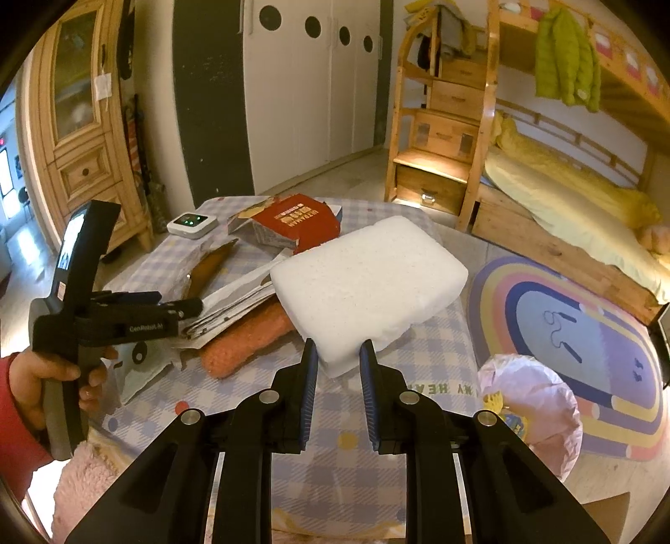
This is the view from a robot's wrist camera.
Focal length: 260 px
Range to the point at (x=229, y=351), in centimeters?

~19.3 cm

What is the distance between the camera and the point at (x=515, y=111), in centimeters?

~153.4 cm

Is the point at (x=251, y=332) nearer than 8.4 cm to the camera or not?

No

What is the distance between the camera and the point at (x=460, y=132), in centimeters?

~120.8 cm

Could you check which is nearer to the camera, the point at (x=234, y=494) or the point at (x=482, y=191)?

The point at (x=234, y=494)

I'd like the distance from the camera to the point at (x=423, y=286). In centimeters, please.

~13.3 cm

